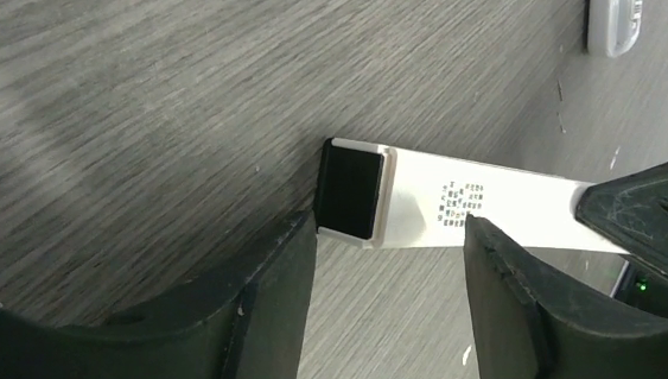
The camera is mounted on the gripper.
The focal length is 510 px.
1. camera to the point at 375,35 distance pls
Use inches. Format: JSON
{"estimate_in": 6.3}
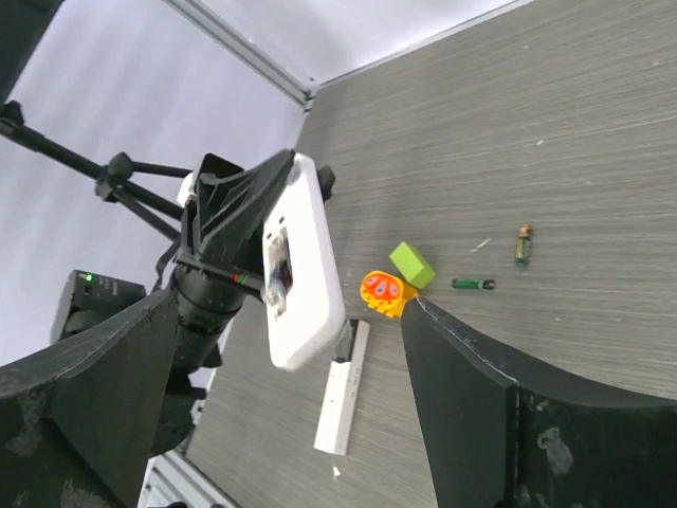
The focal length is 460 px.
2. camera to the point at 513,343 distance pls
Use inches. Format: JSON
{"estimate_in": 16.9}
